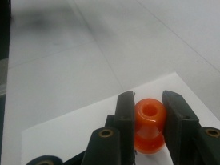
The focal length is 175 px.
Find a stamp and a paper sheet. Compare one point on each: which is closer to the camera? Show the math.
Stamp: pixel (148, 125), depth ≈ 8.8 cm
Paper sheet: pixel (80, 123), depth ≈ 14.4 cm
Comparison: 8.8 < 14.4
Closer to the camera: stamp
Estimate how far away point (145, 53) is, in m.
0.196
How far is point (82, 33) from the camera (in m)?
0.235
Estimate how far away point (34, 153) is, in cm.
13.1
